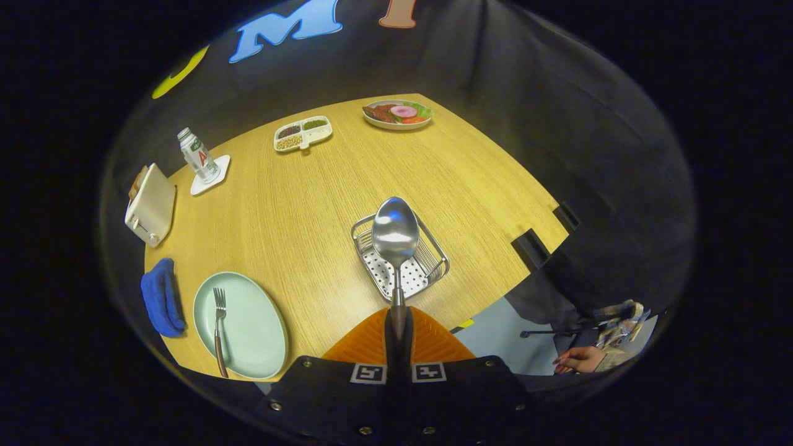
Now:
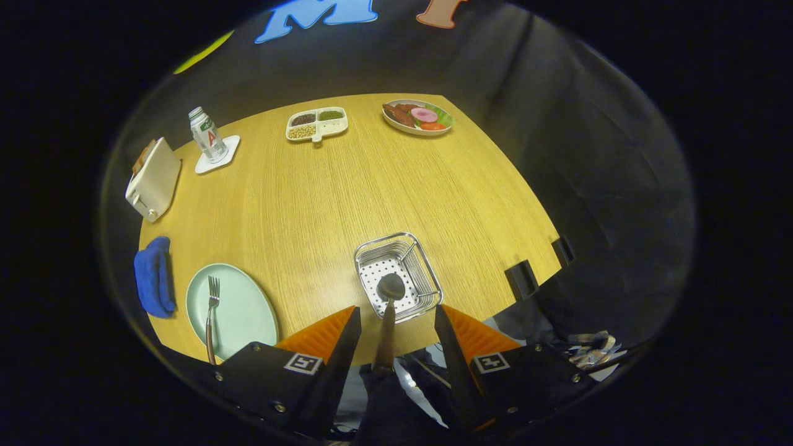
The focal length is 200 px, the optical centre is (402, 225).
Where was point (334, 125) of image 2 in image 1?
[319, 132]
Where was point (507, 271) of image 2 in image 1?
[513, 242]
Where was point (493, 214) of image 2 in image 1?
[487, 191]
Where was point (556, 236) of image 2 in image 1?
[556, 205]
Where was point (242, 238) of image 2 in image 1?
[243, 245]
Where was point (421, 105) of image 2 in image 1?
[399, 103]
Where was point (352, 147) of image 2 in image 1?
[340, 149]
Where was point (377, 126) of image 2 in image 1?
[360, 127]
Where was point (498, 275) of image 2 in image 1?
[505, 248]
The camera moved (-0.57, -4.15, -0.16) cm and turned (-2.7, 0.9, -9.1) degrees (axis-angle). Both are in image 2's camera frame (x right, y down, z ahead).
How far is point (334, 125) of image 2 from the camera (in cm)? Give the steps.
Same point in image 1: (319, 132)
Lens distortion: too large to triangulate
Depth ≈ 40.5 cm
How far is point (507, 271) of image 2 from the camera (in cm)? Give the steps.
Same point in image 1: (513, 242)
Lens distortion: too large to triangulate
Depth ≈ 30.4 cm
